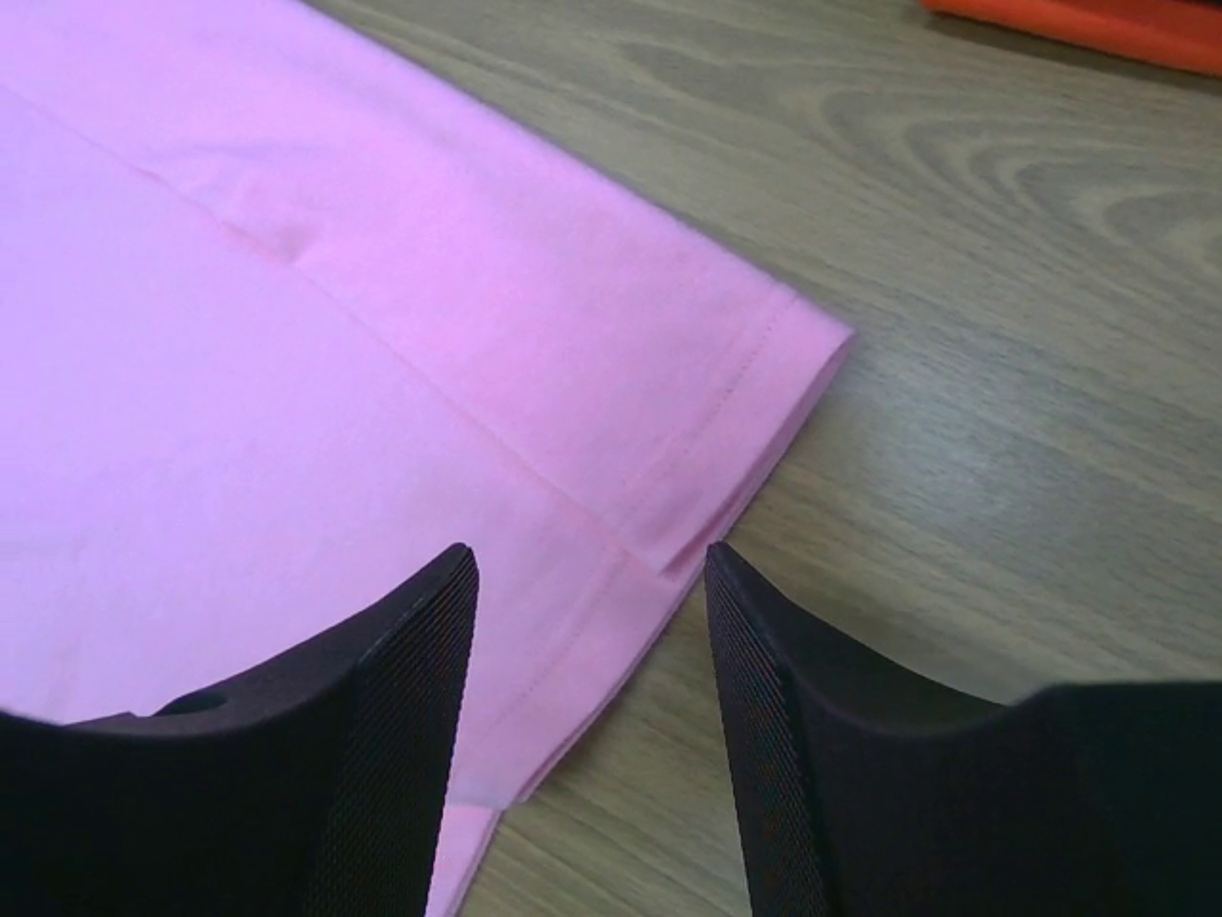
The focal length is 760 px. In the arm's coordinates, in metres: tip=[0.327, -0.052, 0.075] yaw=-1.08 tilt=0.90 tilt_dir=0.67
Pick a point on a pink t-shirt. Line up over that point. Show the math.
Pink t-shirt: pixel (333, 329)
Spot straight below the gripper: (644, 536)
Error right in the image ≈ -0.096 m
Error up in the image ≈ 0.062 m
Image right, in the arm's axes = (cos(yaw), sin(yaw)) = (cos(-1.08), sin(-1.08)) = (0.471, -0.882)
Image up, in the arm's axes = (-sin(yaw), cos(yaw)) = (0.882, 0.471)
Move = error right * image right + error up * image up = -0.096 * (0.471, -0.882) + 0.062 * (0.882, 0.471) = (0.009, 0.114) m
New position = tip + move = (0.327, -0.052) + (0.009, 0.114) = (0.336, 0.062) m
Distance to move = sqrt(0.009^2 + 0.114^2) = 0.114 m
Already lined up (within 0.02 m)? 0.114 >= 0.02, so no
